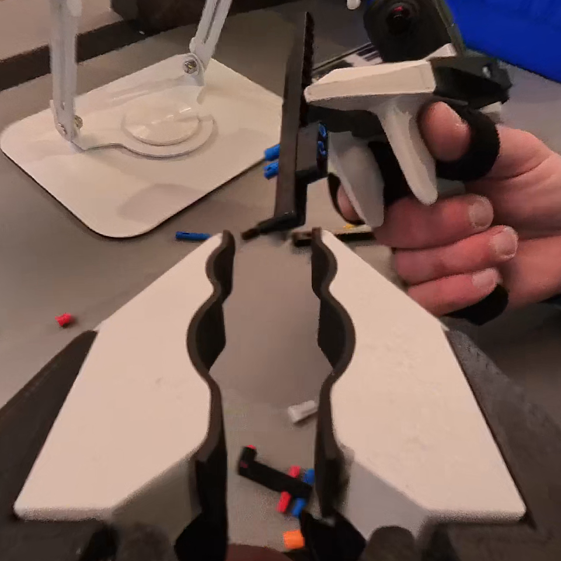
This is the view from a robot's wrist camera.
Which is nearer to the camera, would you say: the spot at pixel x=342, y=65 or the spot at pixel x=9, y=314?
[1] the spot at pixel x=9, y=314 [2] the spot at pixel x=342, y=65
[1] the spot at pixel x=9, y=314
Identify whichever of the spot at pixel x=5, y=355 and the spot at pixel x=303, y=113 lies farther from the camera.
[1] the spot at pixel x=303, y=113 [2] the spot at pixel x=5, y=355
[2] the spot at pixel x=5, y=355
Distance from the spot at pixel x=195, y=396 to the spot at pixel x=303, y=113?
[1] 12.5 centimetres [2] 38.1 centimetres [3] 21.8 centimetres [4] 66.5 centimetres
[1] 12.5 centimetres
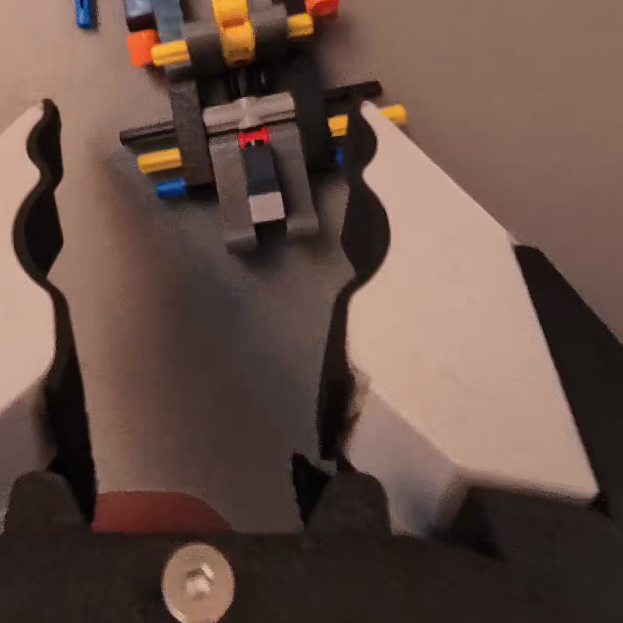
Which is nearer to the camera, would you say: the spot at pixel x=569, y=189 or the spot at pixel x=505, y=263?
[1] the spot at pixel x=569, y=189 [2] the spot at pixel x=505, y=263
[2] the spot at pixel x=505, y=263
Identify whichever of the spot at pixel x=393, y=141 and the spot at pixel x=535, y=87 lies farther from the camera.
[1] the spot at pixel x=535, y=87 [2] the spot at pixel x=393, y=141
[1] the spot at pixel x=535, y=87
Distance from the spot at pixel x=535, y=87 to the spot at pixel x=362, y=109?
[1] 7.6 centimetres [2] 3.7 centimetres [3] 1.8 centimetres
[1] 7.6 centimetres
